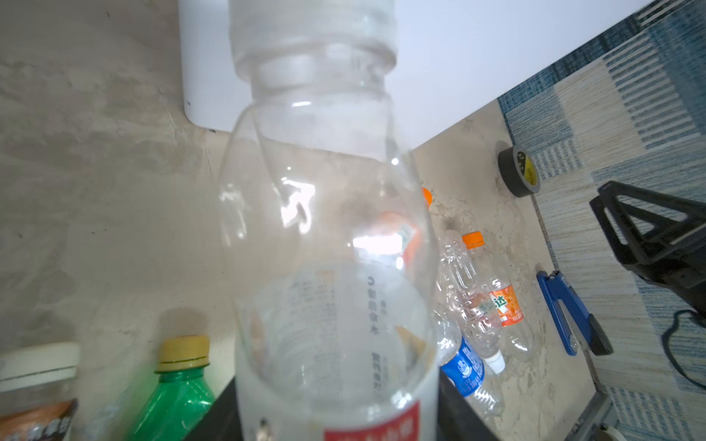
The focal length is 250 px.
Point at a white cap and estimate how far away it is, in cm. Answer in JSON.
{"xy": [45, 363], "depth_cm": 12.9}
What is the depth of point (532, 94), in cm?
62.9
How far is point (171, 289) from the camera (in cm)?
18.9
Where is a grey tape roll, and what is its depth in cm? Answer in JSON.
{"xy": [516, 164], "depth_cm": 51.0}
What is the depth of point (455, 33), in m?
0.166
